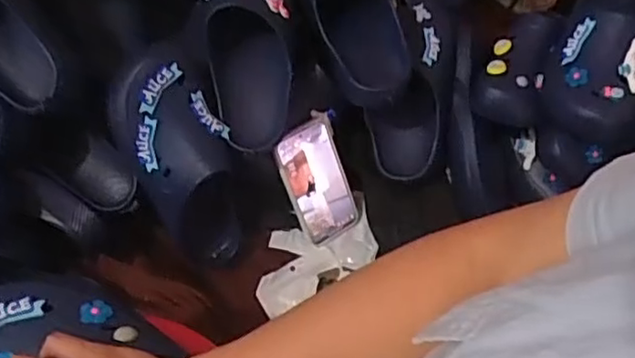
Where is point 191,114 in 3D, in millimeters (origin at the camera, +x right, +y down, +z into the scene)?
(-143, -73, 724)

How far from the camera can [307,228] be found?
871 millimetres

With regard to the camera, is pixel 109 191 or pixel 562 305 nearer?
pixel 562 305

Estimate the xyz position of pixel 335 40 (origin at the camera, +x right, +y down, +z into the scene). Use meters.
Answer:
(0.022, -0.171, 0.792)

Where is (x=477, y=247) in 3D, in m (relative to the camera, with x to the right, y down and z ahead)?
(0.099, 0.042, 0.394)

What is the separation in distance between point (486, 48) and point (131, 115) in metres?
0.474

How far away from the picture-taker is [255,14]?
2.418 ft

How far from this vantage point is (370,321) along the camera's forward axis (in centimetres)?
41.5

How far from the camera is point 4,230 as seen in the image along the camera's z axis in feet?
2.521

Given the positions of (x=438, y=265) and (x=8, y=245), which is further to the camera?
(x=8, y=245)

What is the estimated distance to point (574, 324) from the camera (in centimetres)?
22.5

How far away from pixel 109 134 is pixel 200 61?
0.144m

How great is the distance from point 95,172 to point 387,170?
375mm

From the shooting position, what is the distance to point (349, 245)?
0.901 meters

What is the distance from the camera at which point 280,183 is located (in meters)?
0.855

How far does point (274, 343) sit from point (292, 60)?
1.387 ft

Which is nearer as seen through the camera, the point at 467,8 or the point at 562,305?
the point at 562,305

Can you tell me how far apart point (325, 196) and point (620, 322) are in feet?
2.209

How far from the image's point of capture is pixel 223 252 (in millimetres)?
841

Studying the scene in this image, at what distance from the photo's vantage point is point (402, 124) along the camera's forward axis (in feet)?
2.824

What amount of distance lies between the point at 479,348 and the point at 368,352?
0.166 meters

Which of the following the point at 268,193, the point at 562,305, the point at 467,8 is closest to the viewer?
the point at 562,305

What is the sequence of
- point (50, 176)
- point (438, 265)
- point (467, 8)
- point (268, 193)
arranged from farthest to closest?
point (467, 8)
point (268, 193)
point (50, 176)
point (438, 265)
